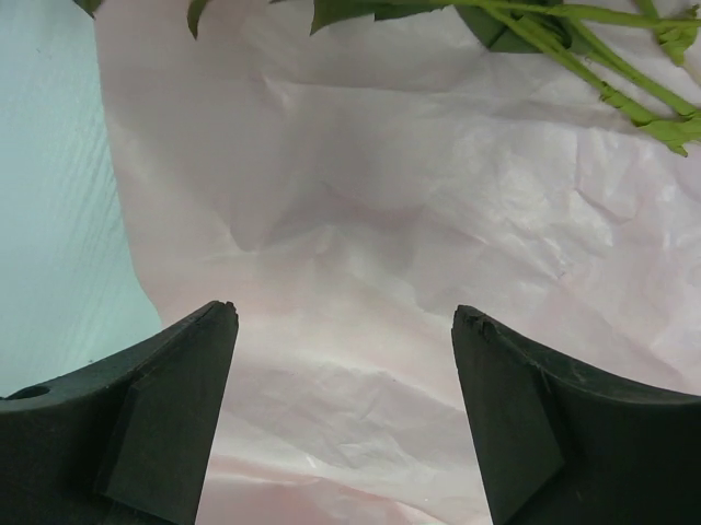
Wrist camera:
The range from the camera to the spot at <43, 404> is 63 millimetres.
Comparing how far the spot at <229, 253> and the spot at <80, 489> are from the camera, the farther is the spot at <229, 253>.
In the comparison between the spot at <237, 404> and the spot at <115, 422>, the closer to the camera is the spot at <115, 422>.
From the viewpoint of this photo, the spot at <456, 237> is 184 millimetres away.
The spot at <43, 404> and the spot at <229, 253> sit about 118 millimetres from each other.
